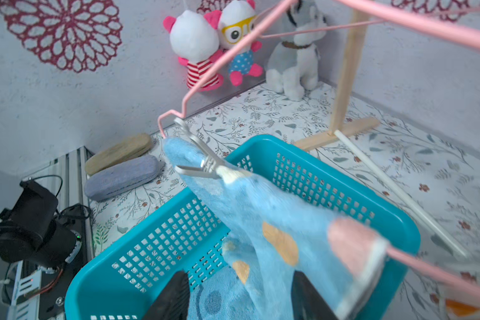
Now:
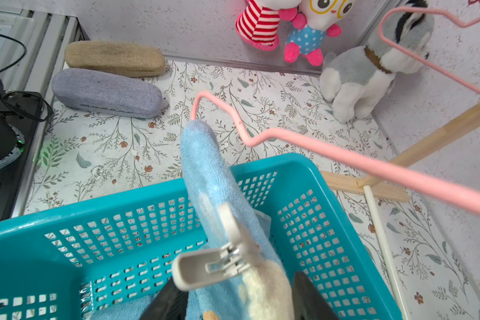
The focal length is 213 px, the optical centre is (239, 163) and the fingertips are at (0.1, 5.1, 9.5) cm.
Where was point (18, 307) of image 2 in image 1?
out of view
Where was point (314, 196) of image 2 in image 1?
[282, 156]
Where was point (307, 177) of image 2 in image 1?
[270, 146]
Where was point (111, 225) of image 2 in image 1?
[150, 244]
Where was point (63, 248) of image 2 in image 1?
[127, 275]
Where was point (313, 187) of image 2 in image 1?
[278, 150]
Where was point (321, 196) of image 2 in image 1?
[284, 152]
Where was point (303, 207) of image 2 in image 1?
[281, 168]
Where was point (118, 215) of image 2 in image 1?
[151, 233]
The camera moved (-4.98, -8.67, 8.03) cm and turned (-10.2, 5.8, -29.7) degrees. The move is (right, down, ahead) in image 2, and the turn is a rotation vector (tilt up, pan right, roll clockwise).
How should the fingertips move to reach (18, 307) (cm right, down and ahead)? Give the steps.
Match in image 1: out of view, so can't triangulate
Estimated depth ≈ 18.2 cm
Right of the camera ≈ -19.0 cm
Down from the camera ≈ 11.6 cm
From the fingertips = (right, down, depth) - fingertips = (-19.0, 11.6, 18.2) - (0.1, 5.1, 9.5) = (-19.1, 6.5, 8.7) cm
Would closing now pinch that exact spot? no
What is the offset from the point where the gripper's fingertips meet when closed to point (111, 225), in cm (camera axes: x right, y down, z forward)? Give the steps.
Match in image 1: (150, 244)
Lens distortion: small
Corrected for the turn = (150, 244) rotated by (10.2, -5.8, 29.7) degrees = (107, 147)
Shift in y = 147 - 225 = -78 px
Pixels from centre = 147 - 163 = -16 px
Depth = (focal length * move down - pixels from centre * move ahead) / shift = (213 * (-8.67) - (-16) * 8.03) / (-78) = (-1846.71 - (-128.48)) / (-78) = -1718.23 / (-78) = 22.0 cm
Right of the camera ≈ -13.2 cm
Down from the camera ≈ 6.0 cm
From the fingertips = (right, down, depth) - fingertips = (-13.2, 6.0, 22.0) - (0.1, 5.1, 9.5) = (-13.3, 0.9, 12.5) cm
Would closing now pinch that exact spot? no
